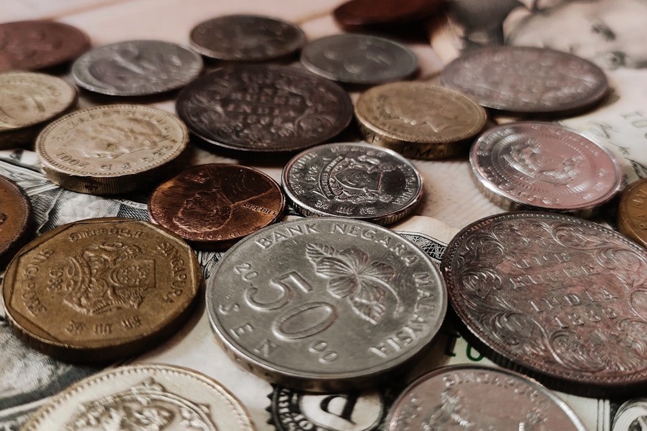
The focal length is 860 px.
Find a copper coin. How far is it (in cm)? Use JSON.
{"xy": [217, 204], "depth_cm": 12.0}
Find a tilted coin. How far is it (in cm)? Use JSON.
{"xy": [325, 303], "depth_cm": 10.6}
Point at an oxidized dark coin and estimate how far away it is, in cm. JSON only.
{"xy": [264, 109], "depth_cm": 14.1}
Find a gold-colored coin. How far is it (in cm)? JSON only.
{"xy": [110, 147], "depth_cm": 12.7}
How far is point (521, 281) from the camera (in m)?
0.111
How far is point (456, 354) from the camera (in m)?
0.106
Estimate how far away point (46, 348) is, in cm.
10.1
